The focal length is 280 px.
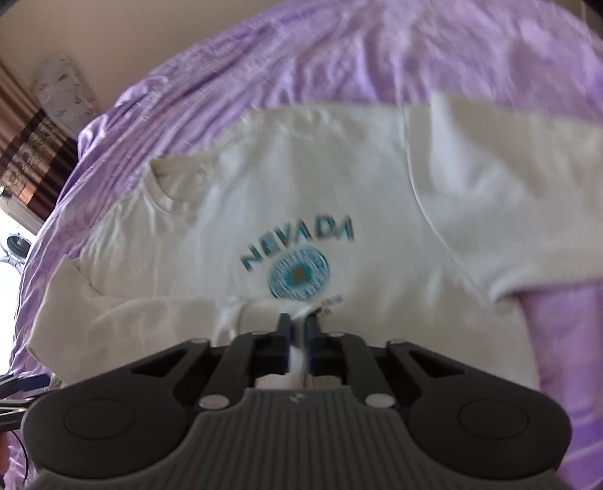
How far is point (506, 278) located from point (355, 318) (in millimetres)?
103

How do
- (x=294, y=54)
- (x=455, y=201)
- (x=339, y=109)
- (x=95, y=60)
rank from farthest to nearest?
(x=95, y=60) > (x=294, y=54) > (x=339, y=109) > (x=455, y=201)

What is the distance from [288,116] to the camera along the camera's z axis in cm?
29.7

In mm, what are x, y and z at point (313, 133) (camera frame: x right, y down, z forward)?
(17, -121, 272)

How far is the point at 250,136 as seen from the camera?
12.10 inches

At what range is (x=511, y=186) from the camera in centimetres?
15.9

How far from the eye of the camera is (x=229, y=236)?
9.95 inches

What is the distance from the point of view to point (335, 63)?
12.92 inches

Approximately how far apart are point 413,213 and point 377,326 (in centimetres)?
8.9

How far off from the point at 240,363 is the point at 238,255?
0.17 metres

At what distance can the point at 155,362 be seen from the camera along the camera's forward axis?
0.234 ft

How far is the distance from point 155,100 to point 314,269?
0.60 m

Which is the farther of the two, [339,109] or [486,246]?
[339,109]

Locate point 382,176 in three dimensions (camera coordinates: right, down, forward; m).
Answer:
(0.071, -0.064, 0.223)

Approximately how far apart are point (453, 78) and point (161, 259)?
37.7 cm

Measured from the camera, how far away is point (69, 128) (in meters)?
1.26

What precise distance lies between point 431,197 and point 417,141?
6.3 centimetres

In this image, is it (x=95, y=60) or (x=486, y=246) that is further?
(x=95, y=60)

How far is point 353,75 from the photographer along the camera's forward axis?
0.30 m

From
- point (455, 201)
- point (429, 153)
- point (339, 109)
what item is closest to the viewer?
point (455, 201)

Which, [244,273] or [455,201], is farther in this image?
[244,273]

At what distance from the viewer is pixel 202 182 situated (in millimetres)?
313

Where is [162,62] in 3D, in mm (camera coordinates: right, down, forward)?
(-825, -1167, 1292)
